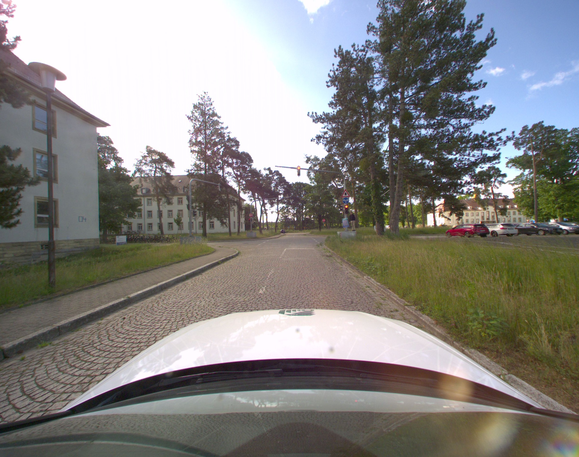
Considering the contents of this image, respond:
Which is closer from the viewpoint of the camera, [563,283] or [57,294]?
[563,283]

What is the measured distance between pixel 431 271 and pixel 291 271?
14.1 feet

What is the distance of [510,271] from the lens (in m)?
4.76

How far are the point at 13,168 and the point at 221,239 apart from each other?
25917mm

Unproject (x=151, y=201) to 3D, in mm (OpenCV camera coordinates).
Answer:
(-40147, -7193, 61034)

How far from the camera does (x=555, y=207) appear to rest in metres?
60.1

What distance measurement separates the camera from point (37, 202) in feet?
51.7

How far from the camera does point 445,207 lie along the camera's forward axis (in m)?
38.9

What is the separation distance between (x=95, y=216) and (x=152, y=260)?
1691 centimetres

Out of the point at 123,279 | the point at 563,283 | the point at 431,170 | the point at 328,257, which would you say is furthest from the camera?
the point at 431,170

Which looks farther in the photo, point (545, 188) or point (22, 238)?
point (545, 188)

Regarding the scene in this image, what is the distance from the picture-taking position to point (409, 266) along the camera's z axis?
5.29m

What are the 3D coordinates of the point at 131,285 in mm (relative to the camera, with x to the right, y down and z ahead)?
(-4593, 1622, 6137)

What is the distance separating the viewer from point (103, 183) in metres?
33.1

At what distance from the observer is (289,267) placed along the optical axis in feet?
28.0

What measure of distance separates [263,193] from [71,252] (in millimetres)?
29012

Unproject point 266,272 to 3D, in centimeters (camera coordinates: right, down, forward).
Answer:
(-96, 157, 760)

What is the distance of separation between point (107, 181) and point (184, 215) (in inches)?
1202

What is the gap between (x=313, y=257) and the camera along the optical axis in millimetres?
11335

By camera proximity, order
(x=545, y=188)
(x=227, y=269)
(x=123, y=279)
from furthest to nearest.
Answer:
(x=545, y=188) > (x=227, y=269) > (x=123, y=279)

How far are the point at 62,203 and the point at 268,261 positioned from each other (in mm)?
19264

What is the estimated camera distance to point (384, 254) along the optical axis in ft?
25.1

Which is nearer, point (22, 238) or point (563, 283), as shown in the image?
point (563, 283)
